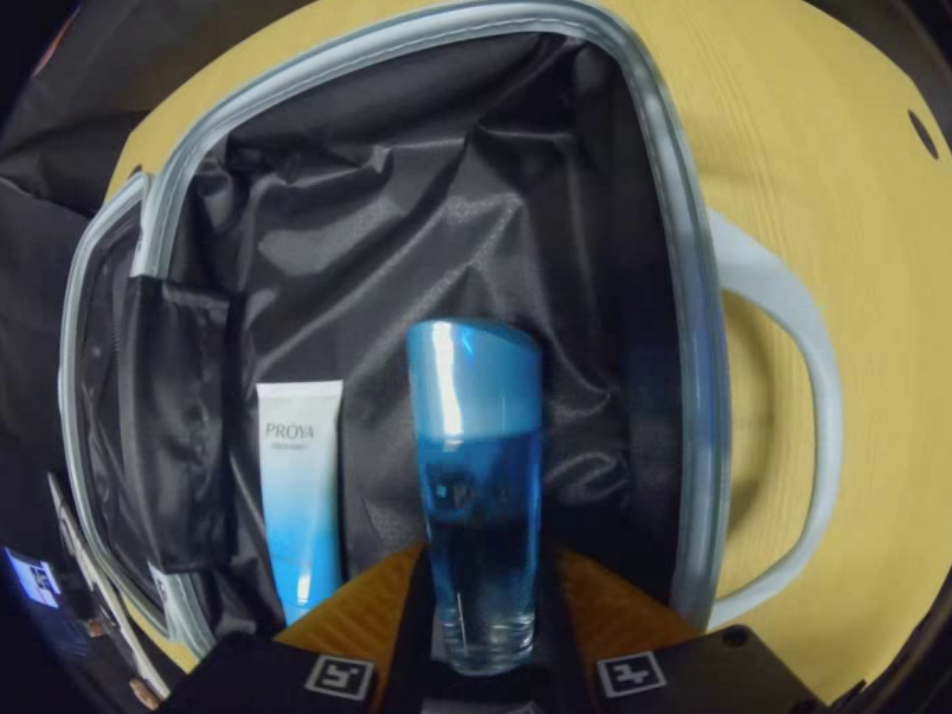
<question>Jaw opening for the blue bottle? [mm]</question>
<answer>34 mm.</answer>
